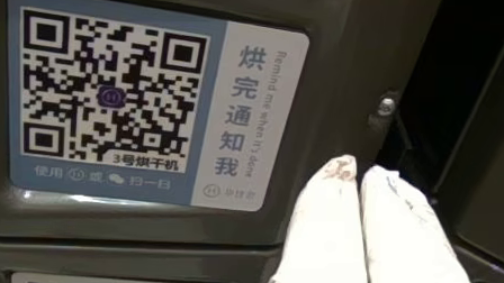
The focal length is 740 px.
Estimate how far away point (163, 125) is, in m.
0.275
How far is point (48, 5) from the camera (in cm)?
23.5
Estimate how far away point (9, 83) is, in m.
0.255
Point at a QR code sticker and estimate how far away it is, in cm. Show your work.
Location: (113, 74)
Edges: (21, 80), (198, 106)
Span in the image = √((198 − 21)² + (106 − 80)²) = 179 px
Actual span ≈ 6.1 cm
Depth = focal length × actual span ÷ span in the image = 740 × 6.1 ÷ 179 = 25.2 cm
